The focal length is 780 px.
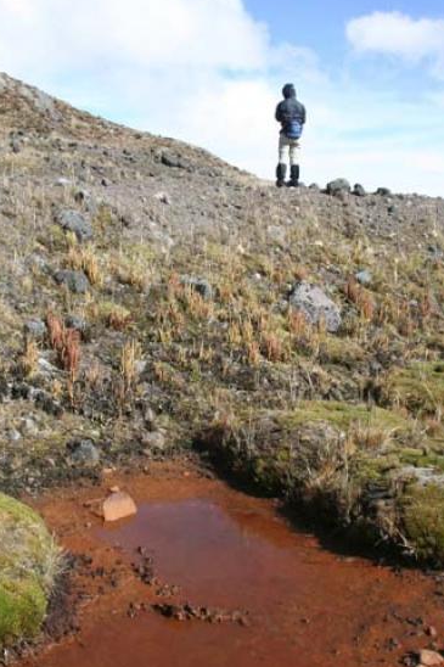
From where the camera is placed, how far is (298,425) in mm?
10205

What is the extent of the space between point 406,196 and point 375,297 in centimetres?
850

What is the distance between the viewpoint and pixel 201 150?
1407 inches

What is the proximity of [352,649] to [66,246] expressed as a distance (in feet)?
33.8

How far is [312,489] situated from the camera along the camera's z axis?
349 inches

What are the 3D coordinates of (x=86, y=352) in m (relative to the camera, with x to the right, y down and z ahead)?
(-2.05, 0.28, 11.97)

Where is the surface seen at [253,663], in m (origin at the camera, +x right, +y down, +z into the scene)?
(0.25, 2.55, 6.17)

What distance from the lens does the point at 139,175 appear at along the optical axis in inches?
800

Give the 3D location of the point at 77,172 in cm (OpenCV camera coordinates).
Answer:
(-345, -385, 1868)

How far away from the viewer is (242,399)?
11.7m

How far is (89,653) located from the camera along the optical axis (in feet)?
20.6

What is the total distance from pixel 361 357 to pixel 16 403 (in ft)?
20.2

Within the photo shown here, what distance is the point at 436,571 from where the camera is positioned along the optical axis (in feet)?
25.0

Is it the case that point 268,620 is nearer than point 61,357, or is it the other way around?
point 268,620

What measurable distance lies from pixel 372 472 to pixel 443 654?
106 inches

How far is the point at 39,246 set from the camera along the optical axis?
14.6 metres

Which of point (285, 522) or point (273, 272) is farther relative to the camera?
point (273, 272)

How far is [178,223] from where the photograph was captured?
684 inches

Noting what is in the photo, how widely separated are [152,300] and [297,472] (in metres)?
5.62

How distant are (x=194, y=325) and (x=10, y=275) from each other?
3.20 m

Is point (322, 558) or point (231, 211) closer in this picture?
point (322, 558)

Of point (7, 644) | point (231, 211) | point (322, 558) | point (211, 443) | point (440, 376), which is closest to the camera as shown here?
point (7, 644)

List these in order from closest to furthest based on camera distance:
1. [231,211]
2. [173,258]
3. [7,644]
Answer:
[7,644] → [173,258] → [231,211]
